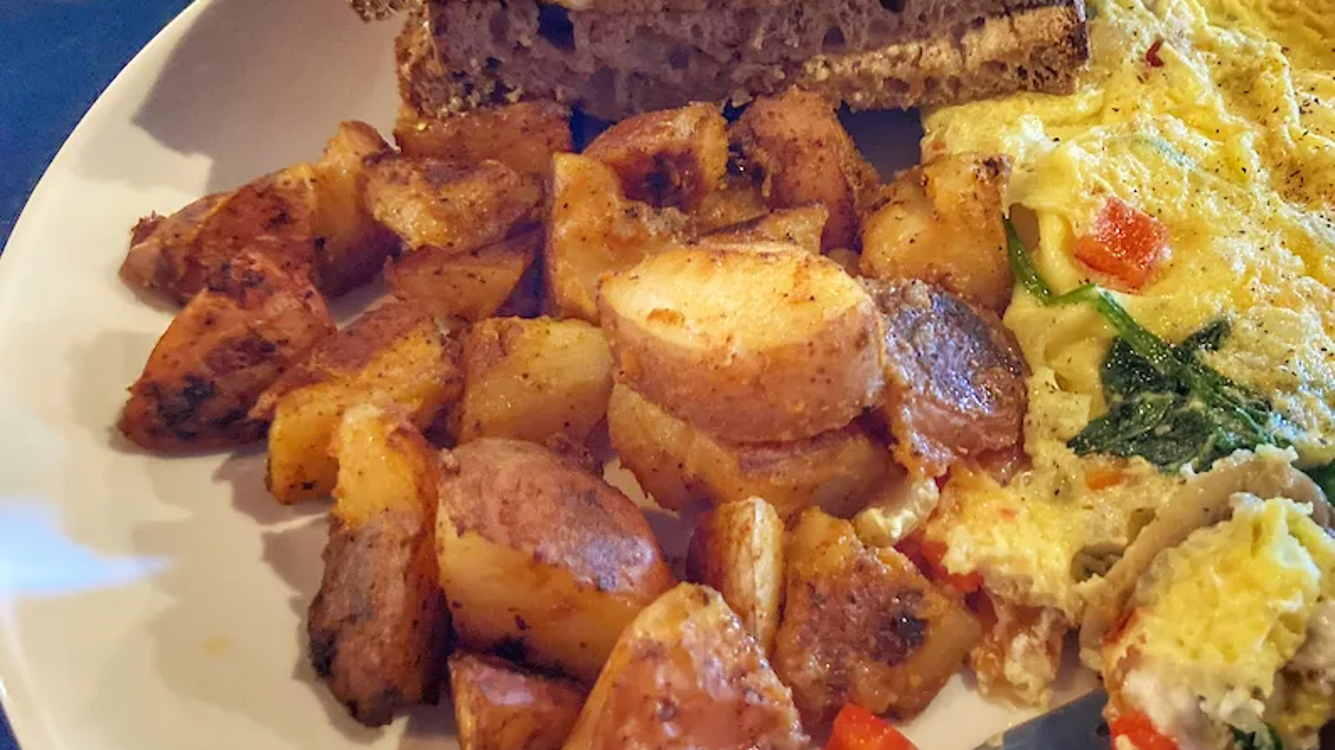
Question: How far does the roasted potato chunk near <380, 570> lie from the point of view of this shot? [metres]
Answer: approx. 0.195 m

